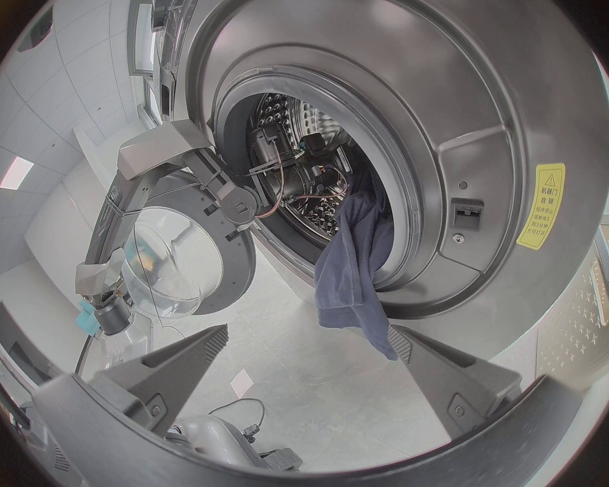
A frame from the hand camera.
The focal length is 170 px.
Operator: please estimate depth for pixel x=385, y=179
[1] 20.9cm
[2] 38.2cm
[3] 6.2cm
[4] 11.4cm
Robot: 4
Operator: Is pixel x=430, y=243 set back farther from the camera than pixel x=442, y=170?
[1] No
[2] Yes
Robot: 2
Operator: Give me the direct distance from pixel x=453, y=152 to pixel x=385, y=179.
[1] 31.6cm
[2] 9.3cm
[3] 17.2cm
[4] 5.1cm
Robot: 4
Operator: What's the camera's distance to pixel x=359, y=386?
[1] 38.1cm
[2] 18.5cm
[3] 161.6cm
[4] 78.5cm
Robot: 1
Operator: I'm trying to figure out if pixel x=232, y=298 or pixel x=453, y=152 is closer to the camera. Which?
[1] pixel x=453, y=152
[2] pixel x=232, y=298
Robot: 1
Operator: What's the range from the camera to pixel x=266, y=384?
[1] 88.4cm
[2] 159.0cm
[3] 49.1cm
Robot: 3
